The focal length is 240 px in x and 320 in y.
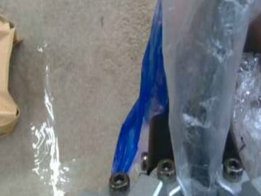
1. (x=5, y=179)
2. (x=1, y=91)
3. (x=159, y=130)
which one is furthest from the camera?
(x=5, y=179)

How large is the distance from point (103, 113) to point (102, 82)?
4.3 cm

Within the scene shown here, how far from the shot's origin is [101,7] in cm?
46.8

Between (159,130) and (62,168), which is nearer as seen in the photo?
(159,130)

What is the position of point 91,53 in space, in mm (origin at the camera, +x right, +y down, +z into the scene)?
(-71, -63, 460)

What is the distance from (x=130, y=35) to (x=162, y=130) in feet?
1.197

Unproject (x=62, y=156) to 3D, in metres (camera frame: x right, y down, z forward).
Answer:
(-0.122, 0.079, 0.443)

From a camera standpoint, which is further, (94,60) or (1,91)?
(94,60)

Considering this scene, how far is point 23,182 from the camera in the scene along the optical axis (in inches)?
17.24

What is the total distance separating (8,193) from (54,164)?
85 millimetres

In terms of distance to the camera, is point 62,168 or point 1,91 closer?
point 1,91

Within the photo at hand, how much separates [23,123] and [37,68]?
77mm

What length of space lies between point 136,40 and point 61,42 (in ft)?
0.461

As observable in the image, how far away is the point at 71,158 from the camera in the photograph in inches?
17.46

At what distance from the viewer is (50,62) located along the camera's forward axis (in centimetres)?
45.5

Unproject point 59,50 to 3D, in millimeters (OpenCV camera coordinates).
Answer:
(-128, -66, 458)

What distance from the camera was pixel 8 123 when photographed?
1.240 ft

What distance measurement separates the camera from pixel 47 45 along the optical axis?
45.7cm

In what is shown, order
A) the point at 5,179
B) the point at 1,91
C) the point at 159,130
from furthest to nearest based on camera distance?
the point at 5,179, the point at 1,91, the point at 159,130

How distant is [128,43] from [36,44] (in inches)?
6.58

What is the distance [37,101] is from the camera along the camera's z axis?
0.448 metres

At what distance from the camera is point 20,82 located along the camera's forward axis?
1.474 feet

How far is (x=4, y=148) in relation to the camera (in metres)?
0.442
